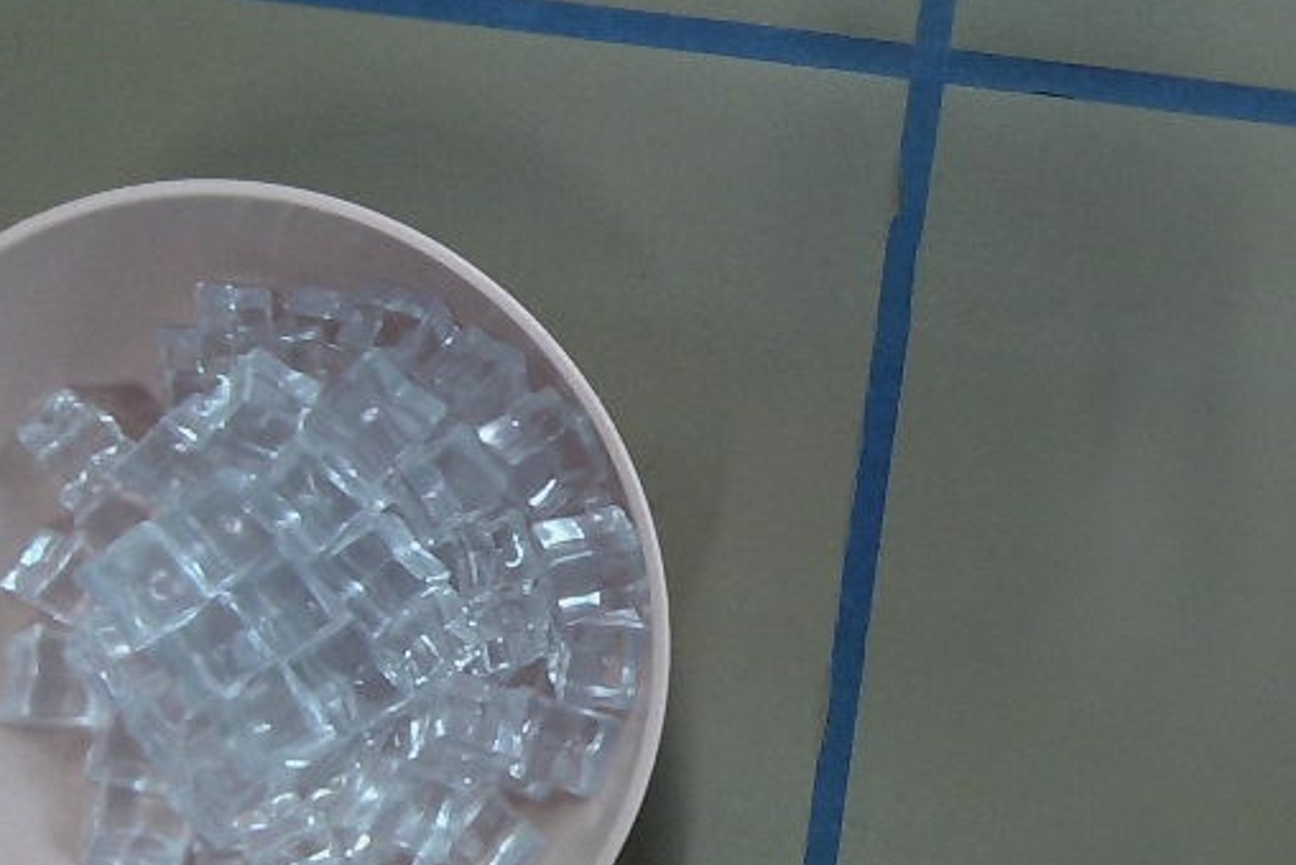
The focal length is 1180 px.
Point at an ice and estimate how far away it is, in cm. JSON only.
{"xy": [47, 695], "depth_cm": 31.4}
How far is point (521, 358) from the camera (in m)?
0.292
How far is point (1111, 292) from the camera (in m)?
0.349
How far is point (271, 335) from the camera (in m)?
0.305
